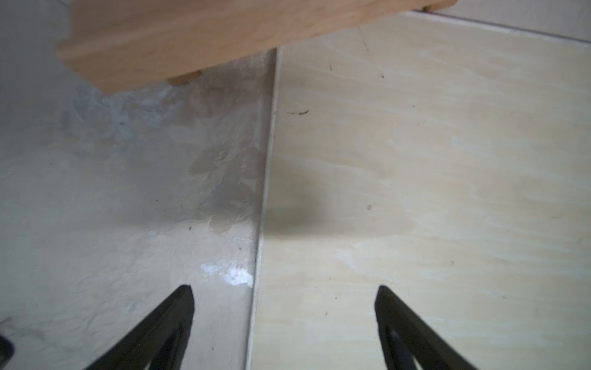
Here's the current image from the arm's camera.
Quick one: depth of point (483, 157)? Reply in plain English. Answer: The range from the camera to point (483, 157) is 0.138 m.
What distance is point (73, 221) from the camera at? Reply in plain English. Answer: Measured from the camera, point (73, 221) is 0.132 m away.
Determine the distance from point (106, 39) to point (73, 221). Reply in plain English. Answer: A straight line from point (106, 39) to point (73, 221) would be 0.122 m long.
